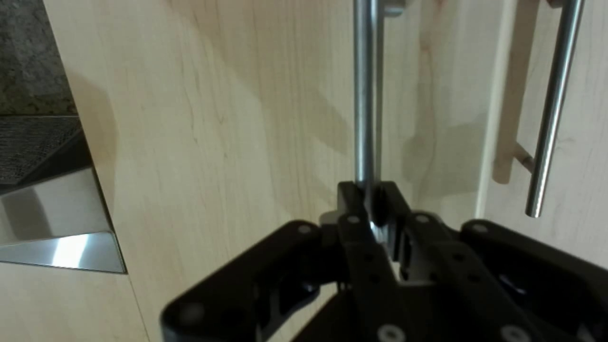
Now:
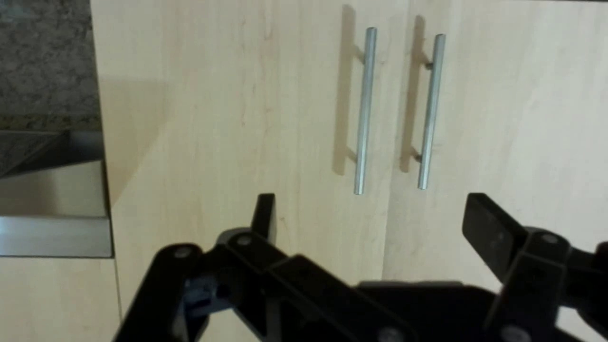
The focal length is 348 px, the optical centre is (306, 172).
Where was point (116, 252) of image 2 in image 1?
[127, 268]
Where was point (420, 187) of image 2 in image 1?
[530, 214]
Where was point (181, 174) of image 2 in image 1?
[183, 184]
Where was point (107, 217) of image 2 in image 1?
[112, 231]
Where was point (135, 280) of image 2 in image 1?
[153, 298]
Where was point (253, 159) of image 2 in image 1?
[268, 165]
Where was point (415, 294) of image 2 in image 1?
on the gripper
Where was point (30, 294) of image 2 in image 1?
[59, 301]
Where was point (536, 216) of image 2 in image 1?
out of view
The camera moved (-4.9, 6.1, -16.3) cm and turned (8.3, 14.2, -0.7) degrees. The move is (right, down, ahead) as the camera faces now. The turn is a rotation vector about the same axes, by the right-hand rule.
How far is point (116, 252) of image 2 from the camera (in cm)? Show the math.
Match in image 1: (127, 268)
Lens distortion: small
Corrected for the turn = (127, 268) rotated by (-8.3, -14.2, 0.7) degrees = (-19, 347)
Parallax in x = -19 - 116 = -135 px
Pixels from centre = -19 - 306 = -325 px
Depth = (focal length · move right - pixels from centre · move ahead) / parallax = (348 · (-4.9) - (-325) · (-16.3)) / (-135) = (-1705.2 - 5297.5) / (-135) = -7002.7 / (-135) = 51.9 cm
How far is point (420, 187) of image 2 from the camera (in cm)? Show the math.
Match in image 1: (530, 214)
Lens distortion: small
Corrected for the turn = (530, 214) rotated by (-8.3, -14.2, 0.7) degrees = (426, 261)
Parallax in y = 261 - 187 = 74 px
Pixels from centre = 261 - 172 = 89 px
Depth = (focal length · move down - pixels from centre · move ahead) / parallax = (348 · 6.1 - 89 · (-16.3)) / 74 = (2122.8 - (-1450.7)) / 74 = 3573.5 / 74 = 48.3 cm
